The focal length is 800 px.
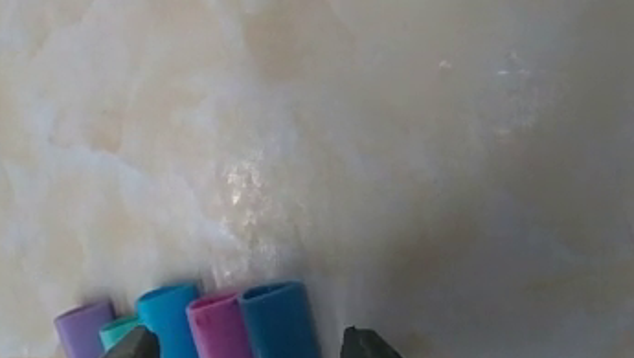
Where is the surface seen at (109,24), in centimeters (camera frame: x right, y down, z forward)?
(-4.4, -3.2, 16.9)

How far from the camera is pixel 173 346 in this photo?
16.4 cm

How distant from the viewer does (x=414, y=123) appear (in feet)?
0.460

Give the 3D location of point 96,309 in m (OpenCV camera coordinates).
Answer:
(-0.051, 0.030, 0.178)

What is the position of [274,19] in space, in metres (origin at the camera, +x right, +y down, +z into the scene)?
(-0.008, -0.029, 0.150)

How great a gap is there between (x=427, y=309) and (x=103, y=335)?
7.2cm

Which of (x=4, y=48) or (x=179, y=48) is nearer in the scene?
(x=179, y=48)

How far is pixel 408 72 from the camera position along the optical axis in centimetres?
13.9

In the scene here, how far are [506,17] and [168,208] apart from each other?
8.0 centimetres

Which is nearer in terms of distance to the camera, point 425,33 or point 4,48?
point 425,33

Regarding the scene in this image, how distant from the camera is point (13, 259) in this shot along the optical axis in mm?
196

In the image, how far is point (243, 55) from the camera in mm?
155

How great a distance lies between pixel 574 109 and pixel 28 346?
14.6 cm

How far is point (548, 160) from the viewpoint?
0.130m

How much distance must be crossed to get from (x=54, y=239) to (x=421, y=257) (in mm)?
93

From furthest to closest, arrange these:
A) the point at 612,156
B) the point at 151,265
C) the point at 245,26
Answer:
1. the point at 151,265
2. the point at 245,26
3. the point at 612,156

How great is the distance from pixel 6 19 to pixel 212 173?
0.214 feet

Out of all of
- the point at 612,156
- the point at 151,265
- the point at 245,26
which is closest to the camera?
the point at 612,156

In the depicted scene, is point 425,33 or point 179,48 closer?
point 425,33

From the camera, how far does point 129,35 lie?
0.547ft

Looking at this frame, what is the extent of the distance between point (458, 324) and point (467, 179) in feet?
0.086

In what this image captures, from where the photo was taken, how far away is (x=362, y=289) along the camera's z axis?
0.150 m

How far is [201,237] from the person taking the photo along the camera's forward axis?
16.7cm
